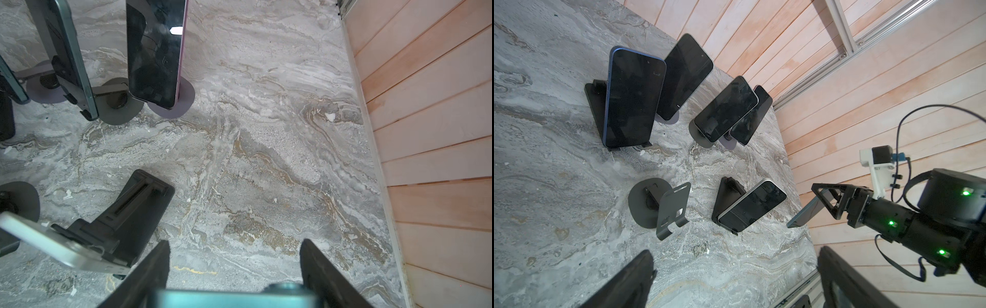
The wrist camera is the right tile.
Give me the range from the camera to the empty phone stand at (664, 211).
26.6 cm.
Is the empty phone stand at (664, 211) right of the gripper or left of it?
Left.
